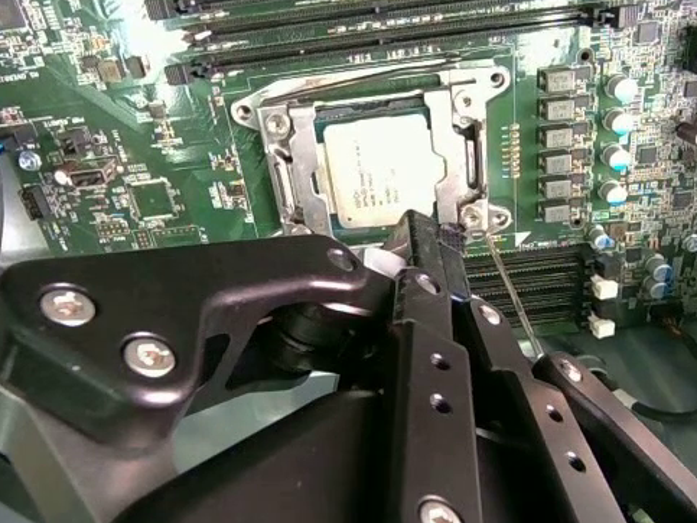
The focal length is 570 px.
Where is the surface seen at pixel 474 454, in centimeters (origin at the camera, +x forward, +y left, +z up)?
(7.7, -1.7, -2.7)

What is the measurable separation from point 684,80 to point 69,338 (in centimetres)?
22.0

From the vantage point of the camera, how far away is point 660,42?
198mm

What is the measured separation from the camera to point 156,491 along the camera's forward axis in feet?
0.210

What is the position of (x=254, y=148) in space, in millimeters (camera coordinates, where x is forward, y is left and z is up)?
(224, 36, 44)

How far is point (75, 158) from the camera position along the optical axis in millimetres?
229

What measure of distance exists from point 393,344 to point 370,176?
128 millimetres

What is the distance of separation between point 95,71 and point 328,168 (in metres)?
0.090

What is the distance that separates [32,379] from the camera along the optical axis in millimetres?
69

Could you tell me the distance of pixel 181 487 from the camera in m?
0.064

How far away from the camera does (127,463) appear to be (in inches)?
2.69

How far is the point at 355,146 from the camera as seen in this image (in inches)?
8.41

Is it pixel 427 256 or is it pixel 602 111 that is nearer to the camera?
pixel 427 256

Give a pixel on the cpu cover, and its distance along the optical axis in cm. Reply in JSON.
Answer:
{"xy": [465, 120], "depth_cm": 21.2}

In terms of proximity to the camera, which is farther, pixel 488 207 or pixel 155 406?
pixel 488 207

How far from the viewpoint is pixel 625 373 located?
0.234m

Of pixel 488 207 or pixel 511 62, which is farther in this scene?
pixel 488 207

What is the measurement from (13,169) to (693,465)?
0.916 ft
